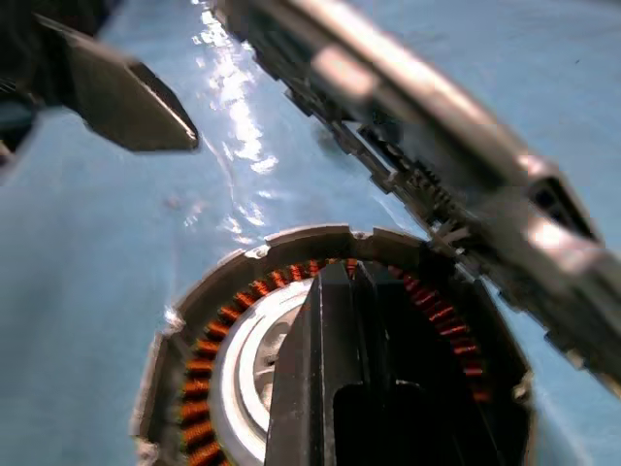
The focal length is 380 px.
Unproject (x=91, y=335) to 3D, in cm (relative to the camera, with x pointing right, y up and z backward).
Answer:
(-9.4, -4.5, -16.6)

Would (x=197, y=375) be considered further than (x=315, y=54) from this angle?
Yes

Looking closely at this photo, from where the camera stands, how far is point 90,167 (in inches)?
11.38

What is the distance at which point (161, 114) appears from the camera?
0.109m

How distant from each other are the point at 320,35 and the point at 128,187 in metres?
0.230

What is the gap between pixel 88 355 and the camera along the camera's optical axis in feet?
0.517

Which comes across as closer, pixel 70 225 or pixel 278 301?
pixel 278 301

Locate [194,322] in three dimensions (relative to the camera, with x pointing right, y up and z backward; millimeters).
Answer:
(-31, -25, -105)

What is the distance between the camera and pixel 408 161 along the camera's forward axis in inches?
2.79

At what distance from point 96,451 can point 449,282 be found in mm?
127

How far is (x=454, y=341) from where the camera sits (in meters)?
0.097

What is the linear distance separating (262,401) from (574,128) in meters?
0.249

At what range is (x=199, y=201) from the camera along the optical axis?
232mm

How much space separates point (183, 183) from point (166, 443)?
0.188m

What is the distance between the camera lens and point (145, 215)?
0.755 feet

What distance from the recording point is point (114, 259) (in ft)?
0.666

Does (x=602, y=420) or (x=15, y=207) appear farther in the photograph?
(x=15, y=207)
